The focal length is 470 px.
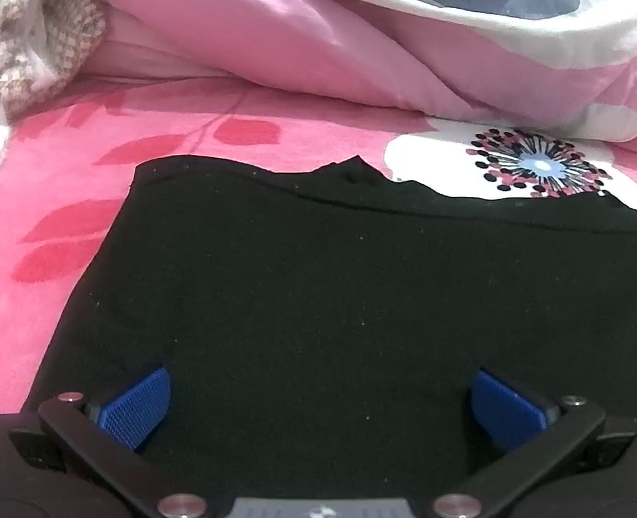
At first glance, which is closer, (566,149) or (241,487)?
(241,487)

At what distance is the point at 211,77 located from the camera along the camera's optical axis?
375 millimetres

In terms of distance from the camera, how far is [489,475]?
0.068 meters

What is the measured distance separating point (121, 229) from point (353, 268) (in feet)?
0.361

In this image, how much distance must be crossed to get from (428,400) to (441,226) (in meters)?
0.118

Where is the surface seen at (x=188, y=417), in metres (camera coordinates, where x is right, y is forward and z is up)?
(-0.040, 0.135, -0.049)

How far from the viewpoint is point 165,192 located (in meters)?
0.230

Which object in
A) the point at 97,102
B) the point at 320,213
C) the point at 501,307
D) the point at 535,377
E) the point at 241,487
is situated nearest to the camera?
the point at 241,487

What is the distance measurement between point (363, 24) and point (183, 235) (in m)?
0.218

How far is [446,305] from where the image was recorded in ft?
0.634

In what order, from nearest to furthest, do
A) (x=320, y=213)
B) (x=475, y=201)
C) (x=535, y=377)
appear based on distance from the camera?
(x=535, y=377) < (x=320, y=213) < (x=475, y=201)

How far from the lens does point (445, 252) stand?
0.226 meters

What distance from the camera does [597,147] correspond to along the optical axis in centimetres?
39.2

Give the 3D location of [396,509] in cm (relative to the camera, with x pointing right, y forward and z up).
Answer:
(1.1, 6.0, -3.7)

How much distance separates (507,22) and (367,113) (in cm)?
13.7

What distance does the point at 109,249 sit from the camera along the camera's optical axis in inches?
7.66

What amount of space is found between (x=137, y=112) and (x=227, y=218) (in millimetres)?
179

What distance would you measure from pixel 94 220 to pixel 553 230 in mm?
261

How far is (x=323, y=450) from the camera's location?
0.133 metres

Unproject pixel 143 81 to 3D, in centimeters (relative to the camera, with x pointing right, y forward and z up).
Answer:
(-15.7, 37.7, 16.0)

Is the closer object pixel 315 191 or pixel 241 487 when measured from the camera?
pixel 241 487

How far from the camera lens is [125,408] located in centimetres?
10.4

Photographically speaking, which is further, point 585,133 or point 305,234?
point 585,133
